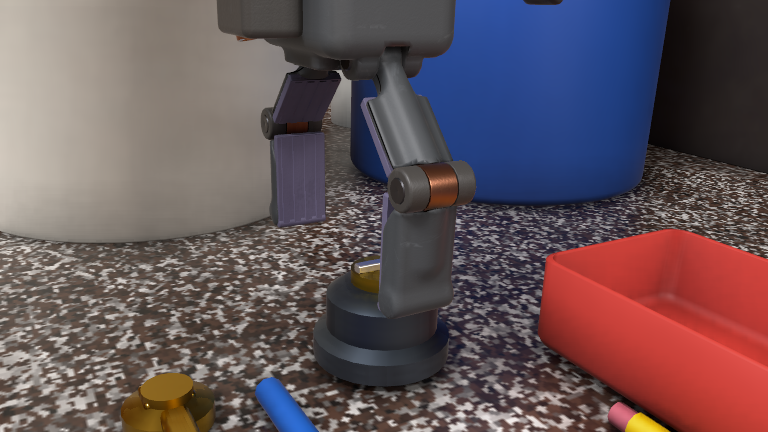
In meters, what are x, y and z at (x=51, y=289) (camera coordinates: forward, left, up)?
(0.384, 0.189, -0.042)

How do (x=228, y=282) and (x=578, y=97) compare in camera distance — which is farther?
(x=578, y=97)

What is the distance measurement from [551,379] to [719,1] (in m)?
0.57

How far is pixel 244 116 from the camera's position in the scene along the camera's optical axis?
0.47 m

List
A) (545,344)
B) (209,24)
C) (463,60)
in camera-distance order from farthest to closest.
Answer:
1. (463,60)
2. (209,24)
3. (545,344)

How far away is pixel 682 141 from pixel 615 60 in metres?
0.29

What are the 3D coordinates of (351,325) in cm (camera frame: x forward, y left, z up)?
(29.3, 1.4, -4.8)

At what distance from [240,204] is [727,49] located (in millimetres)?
544

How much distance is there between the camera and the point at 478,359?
0.33m

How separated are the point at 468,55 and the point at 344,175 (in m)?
0.18

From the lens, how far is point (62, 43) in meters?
0.41

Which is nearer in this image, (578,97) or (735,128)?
(578,97)

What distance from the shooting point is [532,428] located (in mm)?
275

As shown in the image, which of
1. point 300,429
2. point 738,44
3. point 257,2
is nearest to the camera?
point 257,2

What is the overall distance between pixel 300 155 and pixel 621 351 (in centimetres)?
16.5

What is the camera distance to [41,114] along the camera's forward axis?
0.42m

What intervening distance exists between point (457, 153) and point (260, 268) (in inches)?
8.07

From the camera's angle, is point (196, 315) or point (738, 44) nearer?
point (196, 315)

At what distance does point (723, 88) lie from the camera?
72.2 cm

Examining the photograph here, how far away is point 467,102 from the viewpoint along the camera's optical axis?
0.53m

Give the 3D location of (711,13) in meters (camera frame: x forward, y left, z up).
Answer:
(0.722, -0.351, 0.217)

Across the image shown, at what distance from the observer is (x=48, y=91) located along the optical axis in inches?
16.34

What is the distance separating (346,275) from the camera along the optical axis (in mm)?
314
